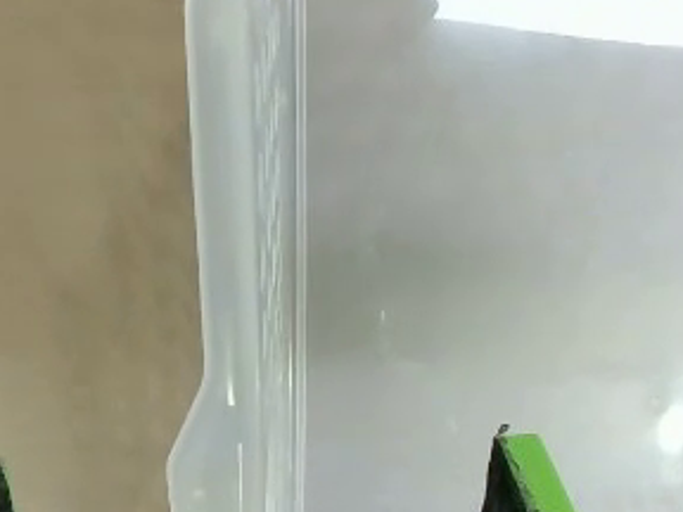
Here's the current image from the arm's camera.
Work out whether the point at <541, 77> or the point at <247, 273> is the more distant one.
the point at <541, 77>
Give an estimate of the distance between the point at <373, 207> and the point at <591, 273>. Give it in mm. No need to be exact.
55 mm
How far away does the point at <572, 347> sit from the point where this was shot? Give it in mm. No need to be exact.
203 mm
